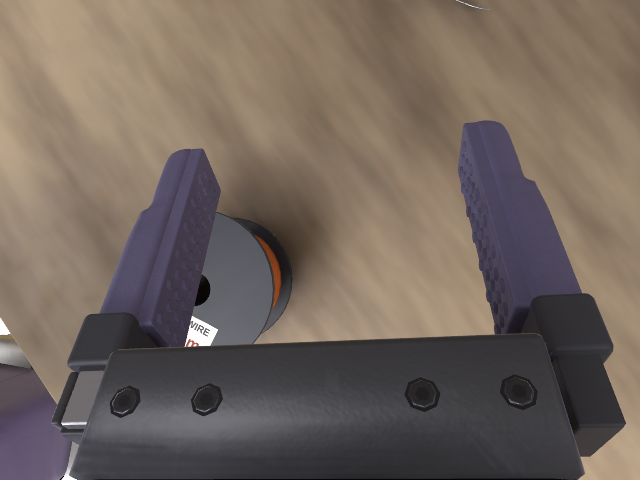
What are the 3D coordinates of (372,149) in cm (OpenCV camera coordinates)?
(3.3, -5.7, 29.2)

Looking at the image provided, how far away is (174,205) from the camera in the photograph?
11.2cm

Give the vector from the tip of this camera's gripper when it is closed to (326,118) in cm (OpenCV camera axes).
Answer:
(0.1, -5.5, 16.6)

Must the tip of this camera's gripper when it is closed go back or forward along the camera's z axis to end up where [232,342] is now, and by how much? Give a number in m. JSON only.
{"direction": "forward", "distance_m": 0.097}

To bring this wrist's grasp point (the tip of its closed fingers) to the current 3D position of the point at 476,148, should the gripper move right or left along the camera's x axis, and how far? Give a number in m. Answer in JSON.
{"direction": "right", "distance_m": 0.034}

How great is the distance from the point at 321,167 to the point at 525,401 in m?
0.244

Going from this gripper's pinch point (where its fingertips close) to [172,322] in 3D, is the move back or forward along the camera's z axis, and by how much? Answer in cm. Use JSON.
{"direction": "back", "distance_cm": 2.8}

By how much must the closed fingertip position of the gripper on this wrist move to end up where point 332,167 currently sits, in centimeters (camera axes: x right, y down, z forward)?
(0.5, -2.4, 16.5)

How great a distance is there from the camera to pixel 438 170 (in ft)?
0.947

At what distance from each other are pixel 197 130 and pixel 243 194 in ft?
0.171

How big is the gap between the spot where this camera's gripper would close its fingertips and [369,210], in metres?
0.165

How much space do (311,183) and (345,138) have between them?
36 millimetres

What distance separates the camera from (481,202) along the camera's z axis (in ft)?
0.339

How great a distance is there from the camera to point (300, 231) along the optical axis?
0.966ft

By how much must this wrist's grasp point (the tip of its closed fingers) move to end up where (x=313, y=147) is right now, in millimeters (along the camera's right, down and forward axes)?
(-8, -37, 166)

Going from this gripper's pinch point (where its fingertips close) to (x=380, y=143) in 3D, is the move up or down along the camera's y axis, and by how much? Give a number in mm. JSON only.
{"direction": "up", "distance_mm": 39}

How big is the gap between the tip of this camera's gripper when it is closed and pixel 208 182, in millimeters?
35

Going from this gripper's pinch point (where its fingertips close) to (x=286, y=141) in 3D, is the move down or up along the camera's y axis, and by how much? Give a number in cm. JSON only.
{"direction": "up", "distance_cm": 4.1}

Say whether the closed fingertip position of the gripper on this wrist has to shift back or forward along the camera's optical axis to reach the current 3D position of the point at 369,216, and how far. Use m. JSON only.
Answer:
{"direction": "forward", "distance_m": 0.163}

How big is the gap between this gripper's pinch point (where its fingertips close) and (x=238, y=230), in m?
0.109
